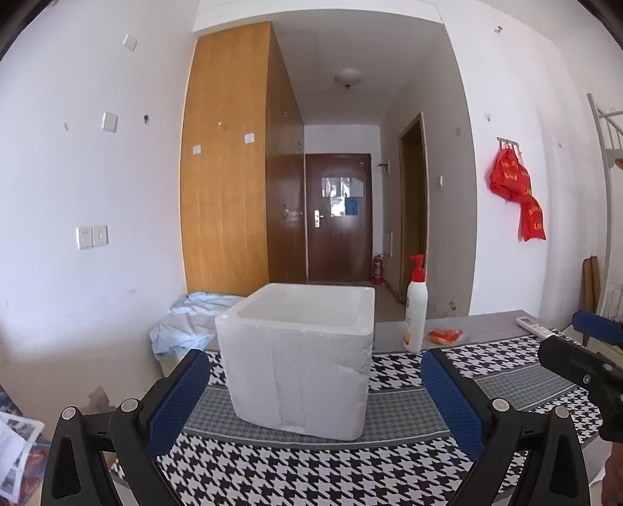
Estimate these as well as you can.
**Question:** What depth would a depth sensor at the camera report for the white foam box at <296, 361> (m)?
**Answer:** 0.247

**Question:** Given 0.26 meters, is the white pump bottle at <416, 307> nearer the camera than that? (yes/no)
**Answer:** no

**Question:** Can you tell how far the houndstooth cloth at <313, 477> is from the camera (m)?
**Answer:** 0.199

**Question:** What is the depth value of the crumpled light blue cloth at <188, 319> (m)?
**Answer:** 1.249

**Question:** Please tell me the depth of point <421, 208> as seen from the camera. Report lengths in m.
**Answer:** 2.660

